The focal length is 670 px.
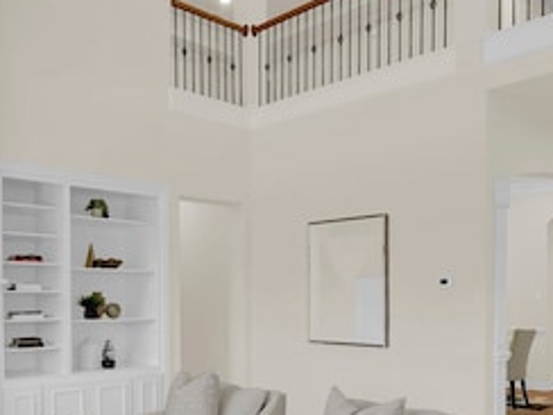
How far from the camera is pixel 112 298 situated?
6.57 m

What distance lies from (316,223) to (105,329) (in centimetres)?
237

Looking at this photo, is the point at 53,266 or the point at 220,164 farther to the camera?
the point at 220,164

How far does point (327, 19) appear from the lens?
30.0ft

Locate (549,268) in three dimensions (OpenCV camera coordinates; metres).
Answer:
(3.81, 0.91, 9.75)

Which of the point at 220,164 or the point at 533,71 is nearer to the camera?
the point at 533,71

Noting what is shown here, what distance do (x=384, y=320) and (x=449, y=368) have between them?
0.75m

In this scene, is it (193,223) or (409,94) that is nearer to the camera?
(409,94)

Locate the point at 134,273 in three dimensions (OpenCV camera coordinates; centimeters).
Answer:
(-142, 66, 646)

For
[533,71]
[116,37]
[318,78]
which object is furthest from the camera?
[318,78]

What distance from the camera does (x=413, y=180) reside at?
6.11 metres

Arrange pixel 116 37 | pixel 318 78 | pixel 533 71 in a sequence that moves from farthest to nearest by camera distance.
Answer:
pixel 318 78 > pixel 116 37 > pixel 533 71

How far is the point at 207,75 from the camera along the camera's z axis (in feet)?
24.8

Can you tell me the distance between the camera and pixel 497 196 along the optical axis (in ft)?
19.0

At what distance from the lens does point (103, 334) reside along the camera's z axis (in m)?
6.41

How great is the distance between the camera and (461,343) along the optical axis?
5629 millimetres

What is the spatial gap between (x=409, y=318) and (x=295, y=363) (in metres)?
1.43

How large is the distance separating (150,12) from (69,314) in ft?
10.1

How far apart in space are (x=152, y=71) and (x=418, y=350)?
3.65m

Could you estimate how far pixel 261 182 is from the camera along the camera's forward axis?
24.2ft

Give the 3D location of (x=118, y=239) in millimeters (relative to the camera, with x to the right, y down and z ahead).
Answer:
(-1605, 333, 6616)

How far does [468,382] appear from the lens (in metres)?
5.55

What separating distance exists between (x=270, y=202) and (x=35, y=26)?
292 centimetres
